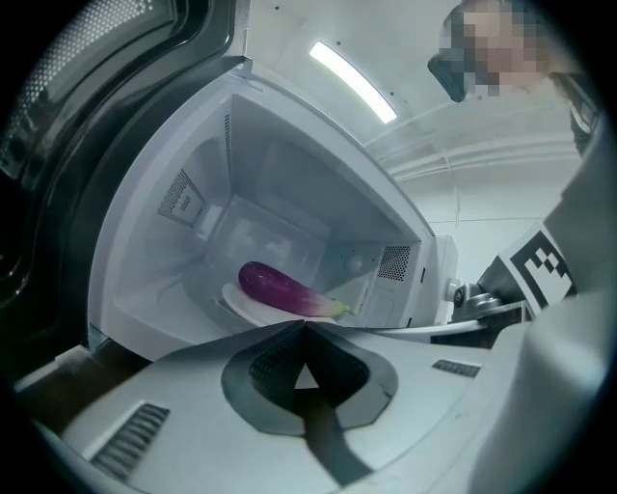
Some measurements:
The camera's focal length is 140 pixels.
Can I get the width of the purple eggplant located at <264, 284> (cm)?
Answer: Approx. 3.6 cm
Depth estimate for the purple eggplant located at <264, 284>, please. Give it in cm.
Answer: Approx. 15.9 cm
